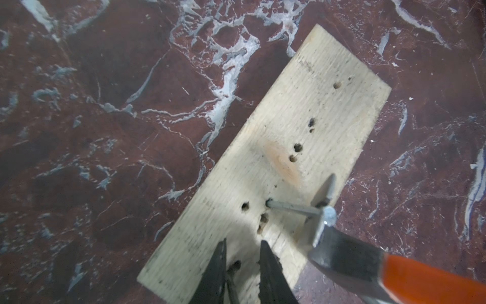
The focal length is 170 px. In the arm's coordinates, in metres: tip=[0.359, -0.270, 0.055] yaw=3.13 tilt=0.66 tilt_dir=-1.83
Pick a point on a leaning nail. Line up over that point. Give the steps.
Leaning nail: pixel (292, 208)
Spot straight below the gripper: (240, 243)
Gap right in the image: about 0.027 m
Gap up in the image: about 0.020 m
Image right, in the arm's axes = (cos(yaw), sin(yaw)) = (cos(3.13), sin(3.13)) = (-1.000, 0.012)
Image up, in the arm's axes = (-sin(yaw), cos(yaw)) = (-0.012, -1.000)
Move = gap right * image right + gap up * image up = 0.027 * (-1.000, 0.012) + 0.020 * (-0.012, -1.000) = (-0.027, -0.020) m
New position = tip + move = (0.359, -0.270) + (-0.027, -0.020) = (0.332, -0.290) m
Distance to move = sqrt((-0.027)^2 + (-0.020)^2) = 0.034 m
Lined up to begin with (within 0.02 m)? 0.034 >= 0.02, so no
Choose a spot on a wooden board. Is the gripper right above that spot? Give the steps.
Wooden board: pixel (302, 111)
Spot straight below the gripper: (240, 243)
Gap right in the image: about 0.043 m
Gap up in the image: about 0.081 m
Image right, in the arm's axes = (cos(yaw), sin(yaw)) = (cos(3.13), sin(3.13)) = (-1.000, 0.012)
Image up, in the arm's axes = (-sin(yaw), cos(yaw)) = (-0.012, -1.000)
Move = gap right * image right + gap up * image up = 0.043 * (-1.000, 0.012) + 0.081 * (-0.012, -1.000) = (-0.044, -0.080) m
New position = tip + move = (0.359, -0.270) + (-0.044, -0.080) = (0.315, -0.350) m
Distance to move = sqrt((-0.044)^2 + (-0.080)^2) = 0.091 m
Lined up (within 0.02 m)? 0.091 >= 0.02, so no
